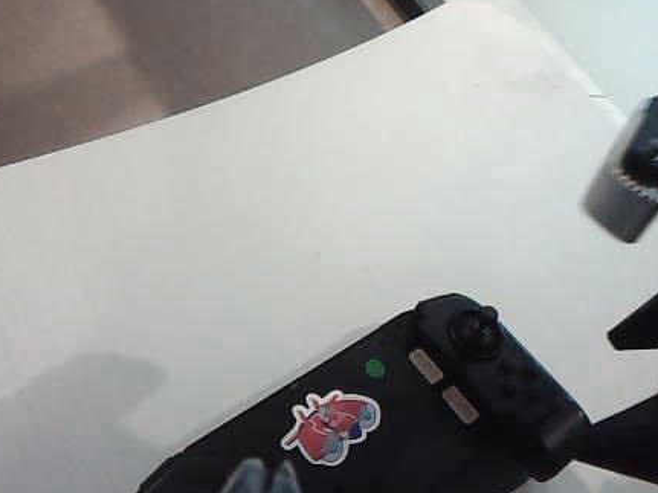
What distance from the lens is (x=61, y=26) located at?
1447mm

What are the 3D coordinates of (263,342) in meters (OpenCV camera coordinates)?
(-0.036, 0.052, 0.381)

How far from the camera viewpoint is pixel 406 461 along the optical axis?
1.085 feet

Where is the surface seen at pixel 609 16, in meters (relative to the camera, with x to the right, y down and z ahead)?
(0.538, -0.442, 1.313)

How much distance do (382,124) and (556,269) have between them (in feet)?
0.519

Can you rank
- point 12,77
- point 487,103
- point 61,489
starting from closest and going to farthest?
point 61,489 < point 487,103 < point 12,77

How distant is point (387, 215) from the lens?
0.454 meters

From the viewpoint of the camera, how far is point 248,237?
415mm

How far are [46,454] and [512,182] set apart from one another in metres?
0.349

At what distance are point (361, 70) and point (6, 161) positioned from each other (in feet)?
3.090

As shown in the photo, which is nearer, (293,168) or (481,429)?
(481,429)

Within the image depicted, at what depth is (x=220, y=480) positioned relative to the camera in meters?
0.301

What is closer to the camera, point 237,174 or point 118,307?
point 118,307

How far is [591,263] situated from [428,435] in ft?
0.692

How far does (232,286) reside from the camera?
0.395 metres

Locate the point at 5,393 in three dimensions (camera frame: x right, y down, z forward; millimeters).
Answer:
(-151, 68, 330)

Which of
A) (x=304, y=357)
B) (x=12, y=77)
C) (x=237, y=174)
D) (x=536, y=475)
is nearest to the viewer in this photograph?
(x=536, y=475)

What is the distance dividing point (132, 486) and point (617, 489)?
0.261m

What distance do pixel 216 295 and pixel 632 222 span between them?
22.6 centimetres

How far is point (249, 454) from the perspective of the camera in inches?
12.43

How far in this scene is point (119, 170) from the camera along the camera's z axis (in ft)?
1.357

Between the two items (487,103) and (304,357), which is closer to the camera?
(304,357)

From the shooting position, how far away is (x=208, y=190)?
42.5cm
